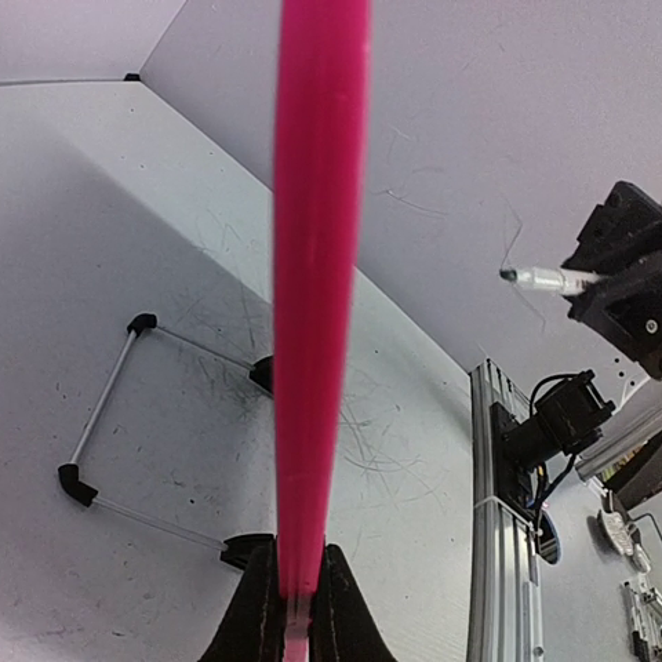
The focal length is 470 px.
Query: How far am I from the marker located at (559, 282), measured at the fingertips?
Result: 12.6 centimetres
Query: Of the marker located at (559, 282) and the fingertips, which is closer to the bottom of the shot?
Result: the fingertips
